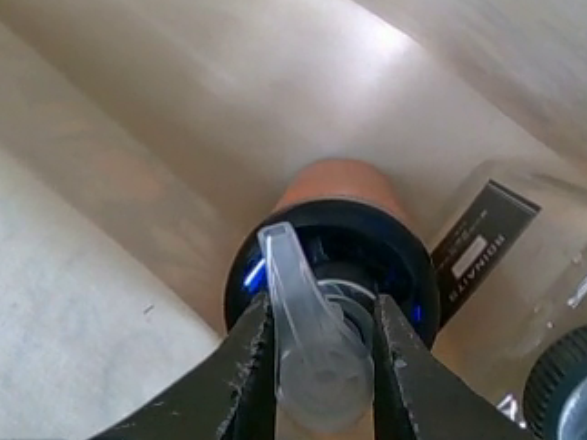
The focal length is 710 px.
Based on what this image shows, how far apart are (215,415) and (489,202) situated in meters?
0.179

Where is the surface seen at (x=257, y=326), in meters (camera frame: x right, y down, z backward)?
(-0.006, 0.018, -0.121)

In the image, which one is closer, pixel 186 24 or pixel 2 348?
pixel 2 348

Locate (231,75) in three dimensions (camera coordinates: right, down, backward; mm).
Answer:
(-25, -61, -300)

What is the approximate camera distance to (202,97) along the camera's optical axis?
0.302m

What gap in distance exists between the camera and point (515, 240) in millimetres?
195

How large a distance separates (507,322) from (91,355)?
9.1 cm

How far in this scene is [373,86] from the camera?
0.973ft

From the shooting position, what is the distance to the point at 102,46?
0.986 feet

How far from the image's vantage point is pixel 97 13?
298mm

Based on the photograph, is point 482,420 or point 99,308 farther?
point 99,308

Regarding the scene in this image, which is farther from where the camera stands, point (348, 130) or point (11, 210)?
point (348, 130)

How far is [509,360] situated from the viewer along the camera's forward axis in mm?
153

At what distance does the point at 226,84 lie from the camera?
301 millimetres

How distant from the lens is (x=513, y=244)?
0.193 meters

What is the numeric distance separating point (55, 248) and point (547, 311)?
0.108m

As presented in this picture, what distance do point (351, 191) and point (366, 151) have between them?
0.098 meters

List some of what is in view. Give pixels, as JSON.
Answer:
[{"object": "dark-capped orange bottle", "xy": [337, 191]}]
